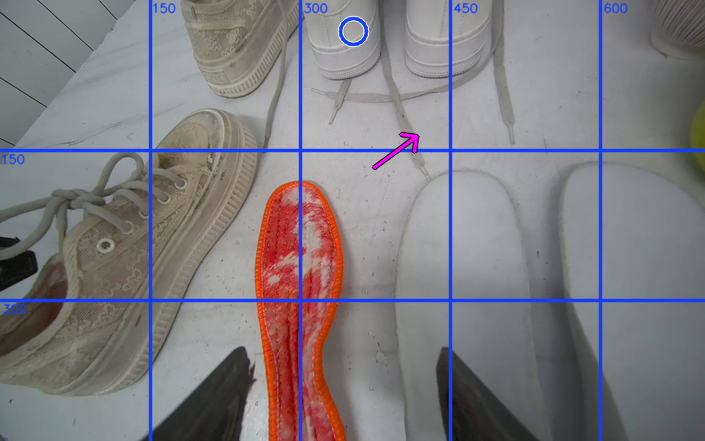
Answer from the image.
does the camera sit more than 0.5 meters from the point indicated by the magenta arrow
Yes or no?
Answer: No.
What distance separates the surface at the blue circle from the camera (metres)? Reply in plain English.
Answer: The depth of the surface at the blue circle is 0.234 meters.
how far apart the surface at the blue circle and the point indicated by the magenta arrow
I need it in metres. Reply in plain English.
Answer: Measured in 3D, the distance from the surface at the blue circle to the point indicated by the magenta arrow is 0.110 meters.
